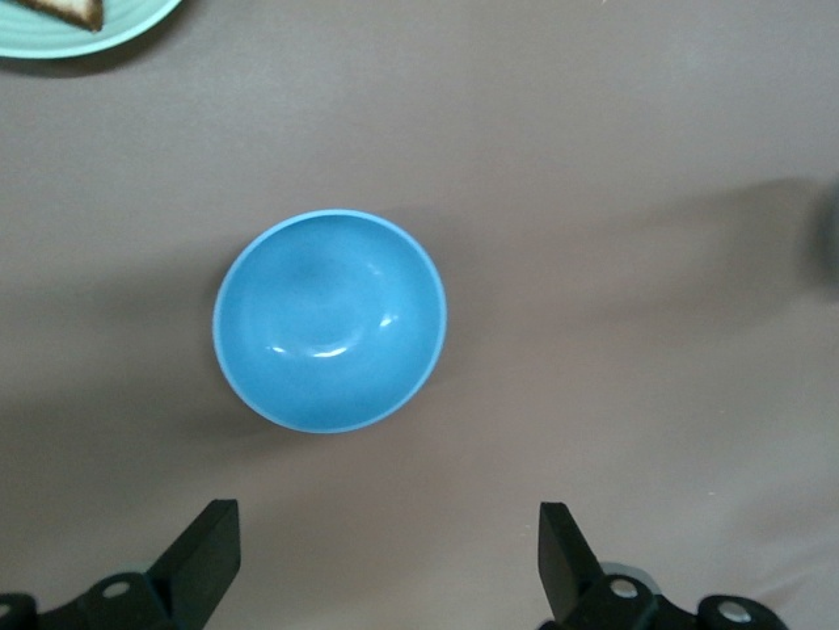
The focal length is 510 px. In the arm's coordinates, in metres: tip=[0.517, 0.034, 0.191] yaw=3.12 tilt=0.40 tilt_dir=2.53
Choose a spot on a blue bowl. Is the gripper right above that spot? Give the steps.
Blue bowl: pixel (331, 314)
Going straight down, the gripper lands at: (311, 334)
Error right in the picture ≈ 0.014 m
Error up in the picture ≈ 0.012 m
Picture right, in the arm's axes = (cos(yaw), sin(yaw)) = (cos(3.12), sin(3.12)) = (-1.000, 0.022)
Picture up, in the arm's axes = (-sin(yaw), cos(yaw)) = (-0.022, -1.000)
Move = error right × picture right + error up × picture up = 0.014 × (-1.000, 0.022) + 0.012 × (-0.022, -1.000) = (-0.014, -0.012) m
Goal = tip + move = (0.517, 0.034) + (-0.014, -0.012) = (0.503, 0.022) m
Distance to move = √((-0.014)² + (-0.012)²) = 0.018 m
Lined up (within 0.02 m)? 0.018 < 0.02, so yes
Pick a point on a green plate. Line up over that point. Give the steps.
Green plate: pixel (30, 33)
Going straight down, the gripper lands at: (311, 334)
Error right in the picture ≈ -0.121 m
Error up in the picture ≈ 0.171 m
Picture right, in the arm's axes = (cos(yaw), sin(yaw)) = (cos(3.12), sin(3.12)) = (-1.000, 0.022)
Picture up, in the arm's axes = (-sin(yaw), cos(yaw)) = (-0.022, -1.000)
Move = error right × picture right + error up × picture up = -0.121 × (-1.000, 0.022) + 0.171 × (-0.022, -1.000) = (0.117, -0.174) m
Goal = tip + move = (0.517, 0.034) + (0.117, -0.174) = (0.634, -0.140) m
Distance to move = √(0.117² + (-0.174)²) = 0.210 m
Already lined up (within 0.02 m)? 0.210 ≥ 0.02, so no
